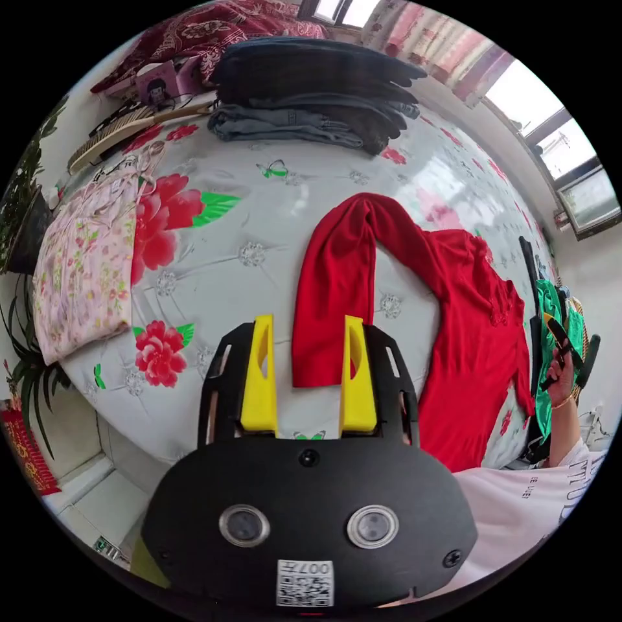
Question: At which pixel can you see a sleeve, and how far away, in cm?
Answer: column 327, row 304, 21 cm

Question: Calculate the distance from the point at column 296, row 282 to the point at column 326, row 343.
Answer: Around 8 cm.

